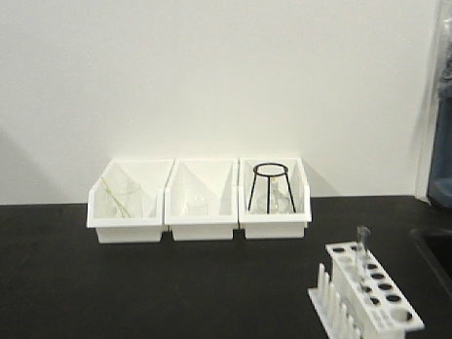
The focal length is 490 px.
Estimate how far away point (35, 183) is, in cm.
119.7
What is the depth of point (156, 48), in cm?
108.1
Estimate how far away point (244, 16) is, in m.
1.059
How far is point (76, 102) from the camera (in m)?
1.127
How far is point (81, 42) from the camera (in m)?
1.069
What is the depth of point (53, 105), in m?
1.125
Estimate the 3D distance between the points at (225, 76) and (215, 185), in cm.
26.2
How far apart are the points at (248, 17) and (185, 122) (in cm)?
27.6
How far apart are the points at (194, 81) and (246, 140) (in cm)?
18.3
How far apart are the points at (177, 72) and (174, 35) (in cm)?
7.9
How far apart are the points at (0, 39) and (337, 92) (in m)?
0.749
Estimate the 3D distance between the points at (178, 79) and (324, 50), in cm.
33.8
